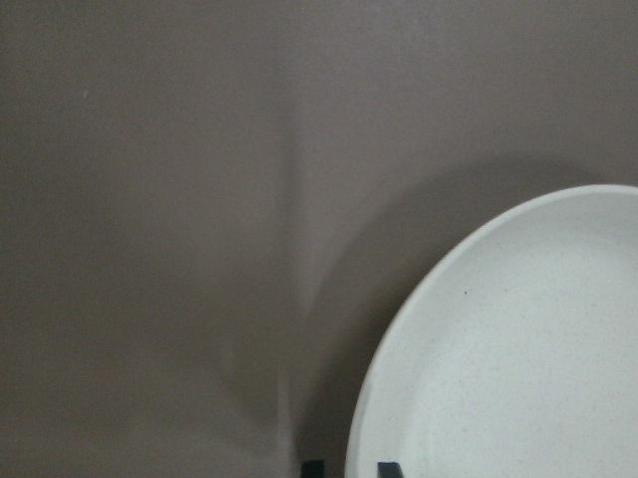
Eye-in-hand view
[request] Would pixel <173, 182> be more than 30cm from the camera in this shot?
Options: No | Yes
[reply] No
[request] What's the z-distance of pixel <379, 172> from the camera?
Options: 19.1cm | 31.9cm | 11.5cm
[reply] 19.1cm
[request] How much distance separates the camera from pixel <521, 254>?
Options: 18.8cm | 32.6cm | 10.8cm
[reply] 18.8cm
[request] how far is pixel <379, 172> from pixel <323, 265> in real life
Options: 2.3cm | 4.5cm | 8.8cm | 17.2cm
[reply] 4.5cm
